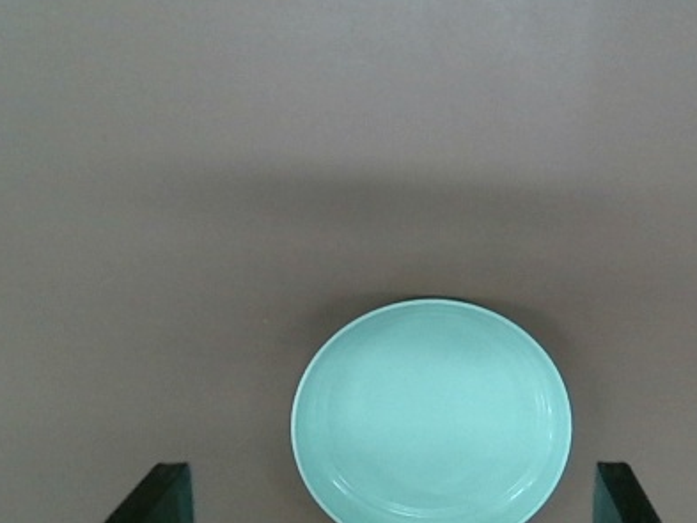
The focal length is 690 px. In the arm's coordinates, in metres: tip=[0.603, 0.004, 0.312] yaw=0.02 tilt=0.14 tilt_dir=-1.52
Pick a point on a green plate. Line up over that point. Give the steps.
Green plate: at (430, 426)
Where the gripper would land: (420, 202)
Error right in the image ≈ 0.003 m
Error up in the image ≈ -0.167 m
Image right, in the arm's axes = (cos(yaw), sin(yaw)) = (cos(0.02), sin(0.02)) = (1.000, 0.020)
Image up, in the arm's axes = (-sin(yaw), cos(yaw)) = (-0.020, 1.000)
Move = error right × image right + error up × image up = 0.003 × (1.000, 0.020) + (-0.167) × (-0.020, 1.000) = (0.006, -0.167) m
New position = tip + move = (0.603, 0.004) + (0.006, -0.167) = (0.609, -0.163) m
Distance to move = √(0.006² + (-0.167)²) = 0.167 m
Already lined up (within 0.02 m)? 0.167 ≥ 0.02, so no
